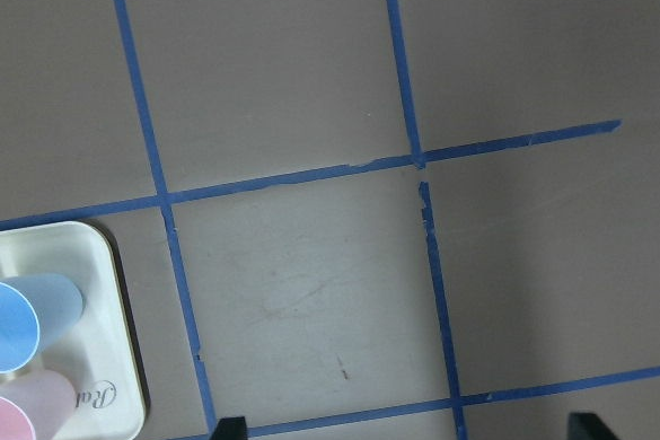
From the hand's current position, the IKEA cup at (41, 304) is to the left.
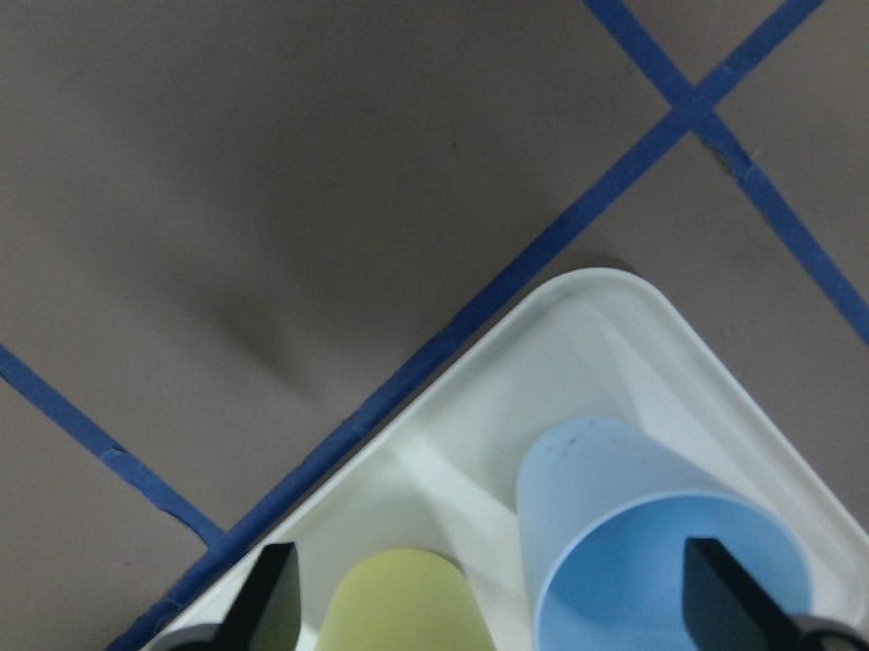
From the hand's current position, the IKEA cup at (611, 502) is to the right.
